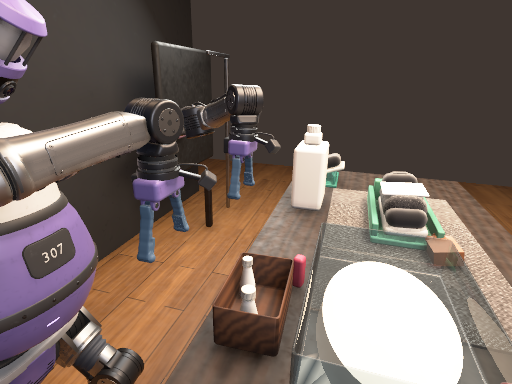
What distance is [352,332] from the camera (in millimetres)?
645

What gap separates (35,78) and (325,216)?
1.68 meters

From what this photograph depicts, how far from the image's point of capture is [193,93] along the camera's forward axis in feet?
8.32

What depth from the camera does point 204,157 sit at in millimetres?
2872

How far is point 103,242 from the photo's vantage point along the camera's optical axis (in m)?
2.31

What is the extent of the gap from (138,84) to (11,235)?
212.3 centimetres

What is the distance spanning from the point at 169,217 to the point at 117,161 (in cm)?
85.2

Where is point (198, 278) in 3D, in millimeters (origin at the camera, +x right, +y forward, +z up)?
(-390, 2120, -587)

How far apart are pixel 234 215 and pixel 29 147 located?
277.9cm

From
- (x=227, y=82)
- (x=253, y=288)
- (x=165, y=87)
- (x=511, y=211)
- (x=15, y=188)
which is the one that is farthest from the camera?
(x=511, y=211)

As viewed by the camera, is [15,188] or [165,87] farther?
[165,87]

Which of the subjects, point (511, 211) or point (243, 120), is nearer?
point (243, 120)

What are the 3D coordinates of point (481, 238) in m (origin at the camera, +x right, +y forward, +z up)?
(0.820, 1.137, -0.169)

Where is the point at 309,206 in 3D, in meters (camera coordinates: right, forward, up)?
(0.228, 1.333, -0.062)

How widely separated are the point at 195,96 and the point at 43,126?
1.16 meters

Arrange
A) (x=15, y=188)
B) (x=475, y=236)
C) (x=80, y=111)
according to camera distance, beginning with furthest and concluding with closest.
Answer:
(x=80, y=111)
(x=475, y=236)
(x=15, y=188)

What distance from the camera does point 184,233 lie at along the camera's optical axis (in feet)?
8.94

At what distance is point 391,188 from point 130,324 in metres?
1.51

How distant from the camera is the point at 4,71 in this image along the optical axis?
0.58m

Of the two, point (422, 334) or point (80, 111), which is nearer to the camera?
point (422, 334)

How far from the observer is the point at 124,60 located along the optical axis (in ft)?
7.56

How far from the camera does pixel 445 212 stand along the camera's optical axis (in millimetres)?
1338

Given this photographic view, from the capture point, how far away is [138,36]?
2419 millimetres
